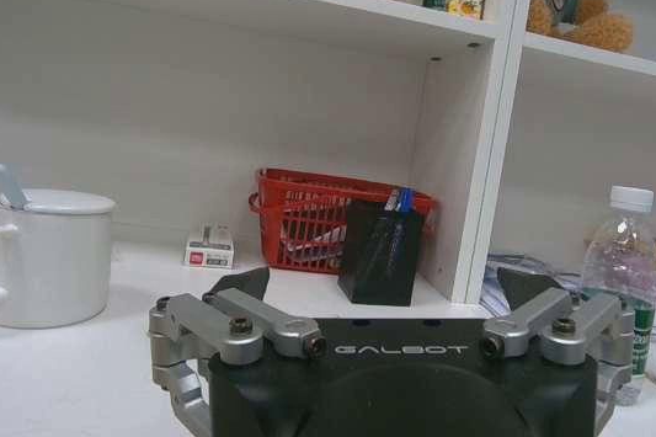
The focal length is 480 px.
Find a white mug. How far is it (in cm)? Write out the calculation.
Pixel: (42, 254)
Endpoints: (44, 190), (44, 326)
Span in the image = 326 - 190 = 136 px
Actual span ≈ 11.1 cm
Depth = focal length × actual span / span in the image = 480 × 11.1 / 136 = 39.2 cm
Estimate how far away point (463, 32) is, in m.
0.579
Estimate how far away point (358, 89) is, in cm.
79.3
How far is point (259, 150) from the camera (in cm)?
76.6
